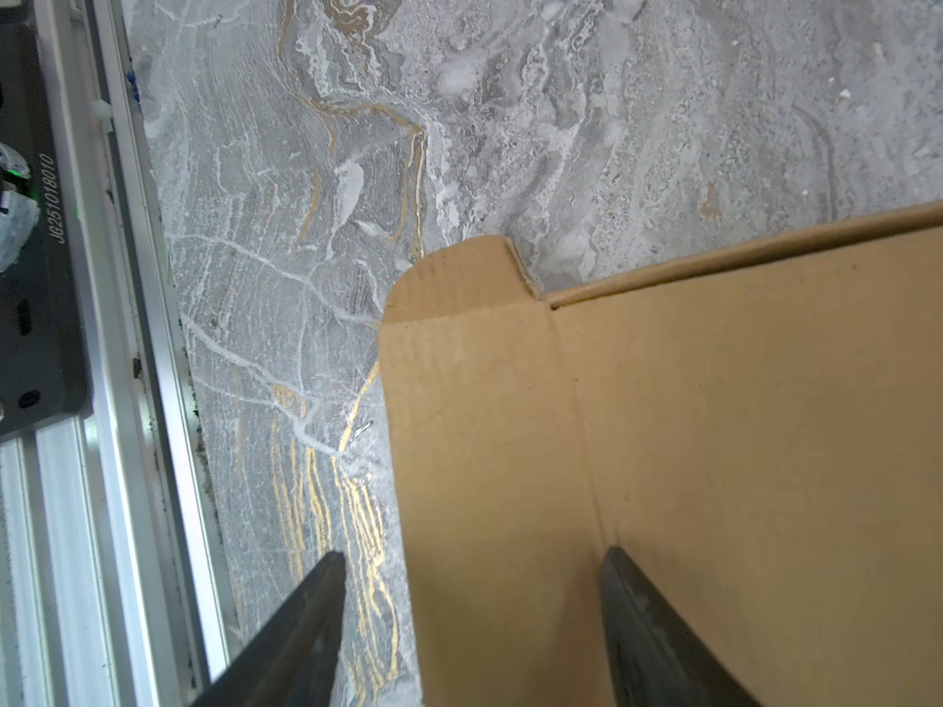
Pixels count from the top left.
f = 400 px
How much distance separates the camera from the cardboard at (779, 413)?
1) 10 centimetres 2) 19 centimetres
1
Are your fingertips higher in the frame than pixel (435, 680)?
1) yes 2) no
1
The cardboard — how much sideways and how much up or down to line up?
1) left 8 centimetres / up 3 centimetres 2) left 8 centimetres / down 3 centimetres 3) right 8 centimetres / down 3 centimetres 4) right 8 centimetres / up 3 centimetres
4
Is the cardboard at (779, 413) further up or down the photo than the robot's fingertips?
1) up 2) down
1
